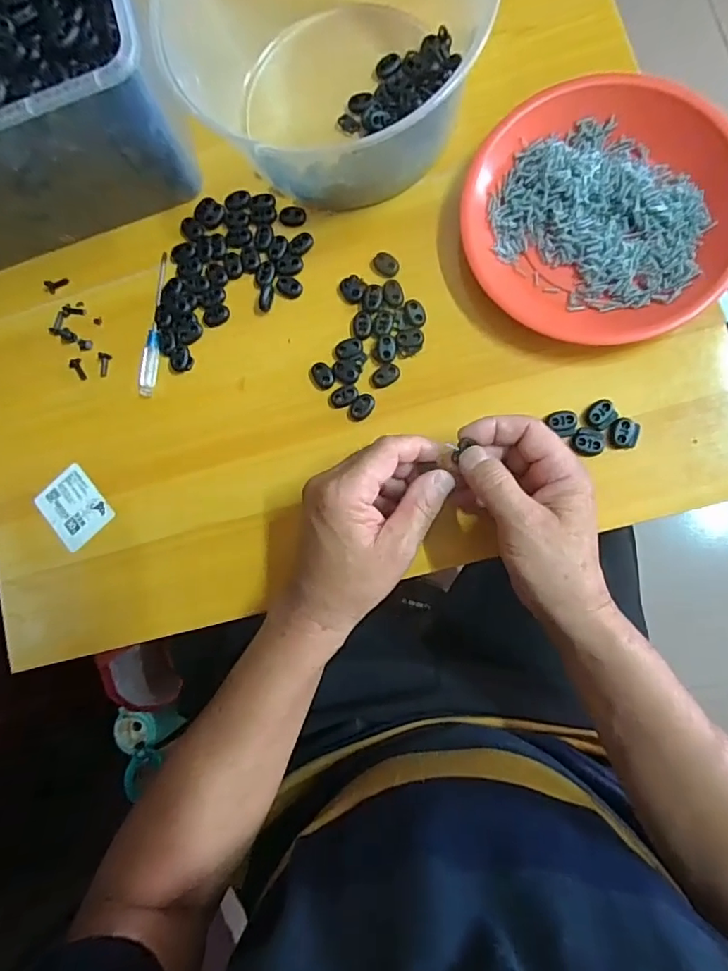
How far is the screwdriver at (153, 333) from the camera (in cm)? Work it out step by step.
Opposite edges: (167, 254), (145, 397)
Physical size across the line of sight: about 11.8 cm
Size in the image = sqrt((167 - 145)^2 + (397 - 254)^2) = 145 px
Focal length: about 540 px
Distance from the camera = focal length * physical size / size in the image = 540 * 11.8 / 145 = 43.9 cm
